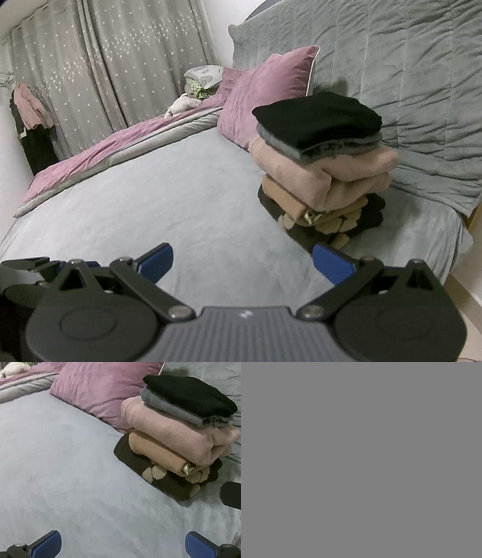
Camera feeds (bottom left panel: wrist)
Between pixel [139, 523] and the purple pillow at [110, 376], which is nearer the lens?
pixel [139, 523]

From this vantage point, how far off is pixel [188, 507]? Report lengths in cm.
43.4

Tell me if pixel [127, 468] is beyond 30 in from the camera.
no

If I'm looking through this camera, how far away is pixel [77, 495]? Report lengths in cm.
44.6

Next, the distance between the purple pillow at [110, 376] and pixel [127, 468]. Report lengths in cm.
35.3

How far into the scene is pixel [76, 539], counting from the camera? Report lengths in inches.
13.9

